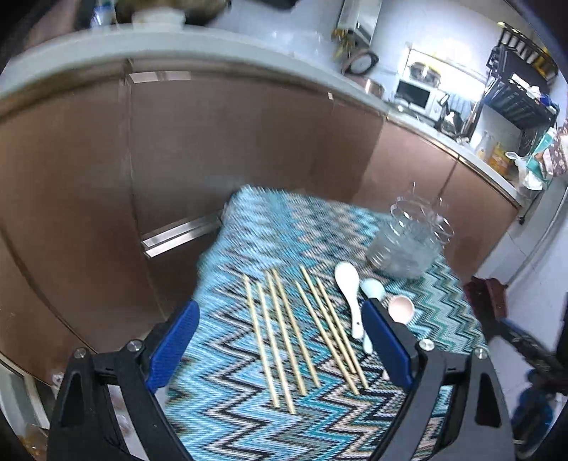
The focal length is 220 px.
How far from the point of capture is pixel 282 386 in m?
0.21

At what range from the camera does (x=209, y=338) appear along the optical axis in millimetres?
240

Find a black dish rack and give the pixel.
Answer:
(515,102)

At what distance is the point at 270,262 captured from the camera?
0.36 metres

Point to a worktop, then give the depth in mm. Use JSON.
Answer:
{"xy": [248, 227], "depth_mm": 422}

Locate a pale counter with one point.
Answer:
(177, 39)

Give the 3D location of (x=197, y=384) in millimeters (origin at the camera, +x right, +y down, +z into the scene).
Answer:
(-93, 161, 189)

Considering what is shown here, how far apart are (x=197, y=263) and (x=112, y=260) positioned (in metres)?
0.23

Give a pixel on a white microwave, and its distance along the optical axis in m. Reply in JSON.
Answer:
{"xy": [413, 94], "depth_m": 1.107}

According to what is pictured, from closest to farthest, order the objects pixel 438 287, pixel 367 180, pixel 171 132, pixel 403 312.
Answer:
pixel 171 132, pixel 403 312, pixel 438 287, pixel 367 180

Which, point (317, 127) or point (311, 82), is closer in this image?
point (311, 82)

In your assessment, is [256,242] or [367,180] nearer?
[256,242]

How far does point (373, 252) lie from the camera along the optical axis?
1.327ft

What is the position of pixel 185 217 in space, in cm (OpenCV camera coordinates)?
(-20.3, -4.5, 43.0)

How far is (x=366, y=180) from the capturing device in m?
1.18

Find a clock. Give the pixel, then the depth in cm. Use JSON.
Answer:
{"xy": [360, 63], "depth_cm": 112.8}

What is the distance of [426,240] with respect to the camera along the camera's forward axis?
1.146ft

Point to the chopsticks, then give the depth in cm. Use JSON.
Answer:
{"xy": [284, 332], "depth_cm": 26.9}

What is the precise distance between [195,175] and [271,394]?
38.5 cm

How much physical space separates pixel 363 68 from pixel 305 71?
132.7 centimetres

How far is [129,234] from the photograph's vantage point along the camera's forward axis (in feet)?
1.09

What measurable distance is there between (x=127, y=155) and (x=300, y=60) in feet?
1.32

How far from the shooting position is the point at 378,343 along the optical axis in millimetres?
93
